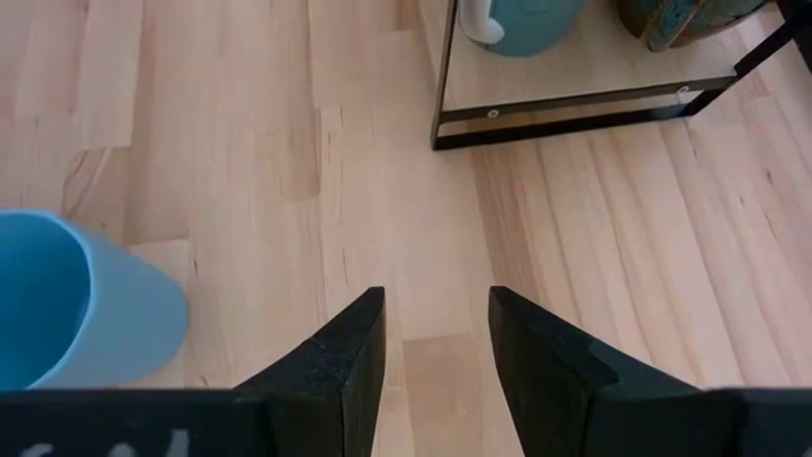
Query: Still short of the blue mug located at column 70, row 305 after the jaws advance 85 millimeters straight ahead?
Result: yes
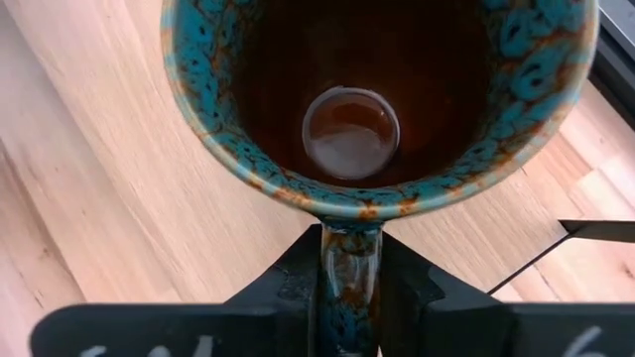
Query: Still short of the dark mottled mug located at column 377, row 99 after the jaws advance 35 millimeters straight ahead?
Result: yes
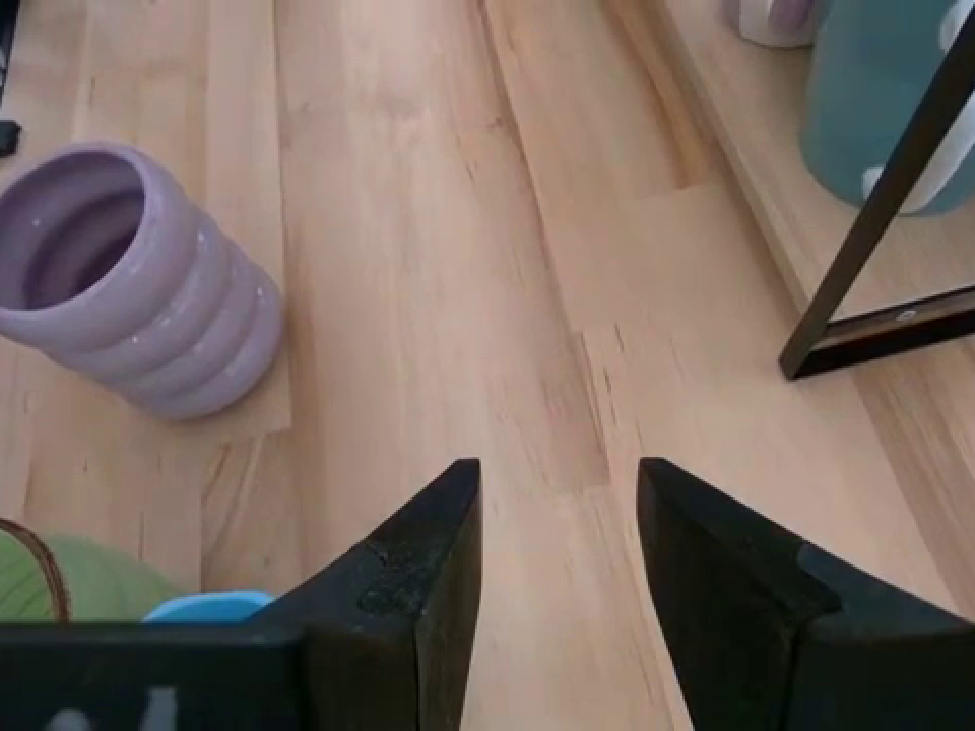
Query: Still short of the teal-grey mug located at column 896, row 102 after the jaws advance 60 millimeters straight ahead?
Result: yes
